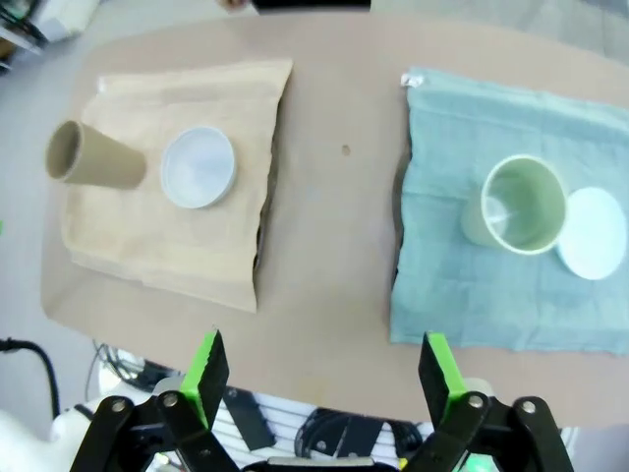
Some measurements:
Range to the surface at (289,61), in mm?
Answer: ~493 mm.
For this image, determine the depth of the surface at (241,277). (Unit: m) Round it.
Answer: ~0.47 m.
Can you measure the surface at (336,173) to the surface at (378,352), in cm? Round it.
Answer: ~25 cm.
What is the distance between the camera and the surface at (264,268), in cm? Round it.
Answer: ~49 cm.
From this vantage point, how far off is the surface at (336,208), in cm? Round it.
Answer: ~47 cm.
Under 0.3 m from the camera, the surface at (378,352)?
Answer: No.
